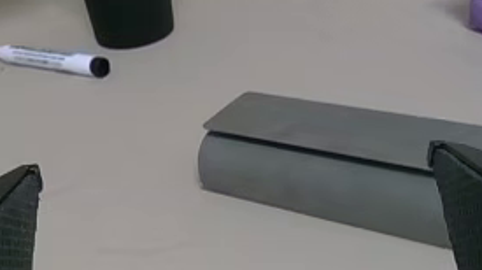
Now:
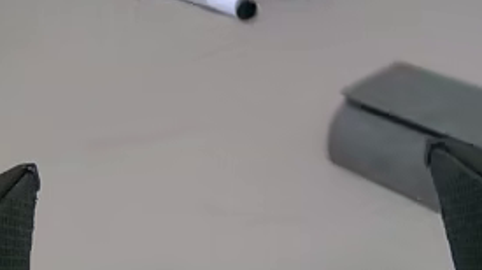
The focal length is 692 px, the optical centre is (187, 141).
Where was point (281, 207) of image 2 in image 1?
[171, 238]
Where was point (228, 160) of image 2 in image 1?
[114, 205]
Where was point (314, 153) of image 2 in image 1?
[188, 184]
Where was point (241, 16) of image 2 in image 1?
[95, 74]
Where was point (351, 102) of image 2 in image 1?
[214, 133]
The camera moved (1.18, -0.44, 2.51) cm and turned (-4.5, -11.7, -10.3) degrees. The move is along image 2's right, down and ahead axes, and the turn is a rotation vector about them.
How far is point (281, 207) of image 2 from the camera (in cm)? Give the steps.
In image 1: (171, 238)
Lens distortion: small
Corrected for the turn = (171, 238) rotated by (4.5, 11.7, 10.3) degrees = (300, 192)
Disparity in x = 300 − 281 = 19 px
Pixels from centre = 300 − 187 = 113 px
Depth = (focal length × move right − pixels from centre × move ahead) ÷ disparity = (692 × 1.18 − 113 × 2.51) ÷ 19 = (816.56 − 283.63) ÷ 19 = 532.93 ÷ 19 = 28.0 cm
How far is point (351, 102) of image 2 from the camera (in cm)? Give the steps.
In image 1: (214, 133)
Lens distortion: small
Corrected for the turn = (214, 133) rotated by (4.5, 11.7, 10.3) degrees = (364, 96)
Disparity in x = 364 − 351 = 13 px
Pixels from centre = 364 − 187 = 177 px
Depth = (focal length × move right − pixels from centre × move ahead) ÷ disparity = (692 × 1.18 − 177 × 2.51) ÷ 13 = (816.56 − 444.27) ÷ 13 = 372.29 ÷ 13 = 28.6 cm
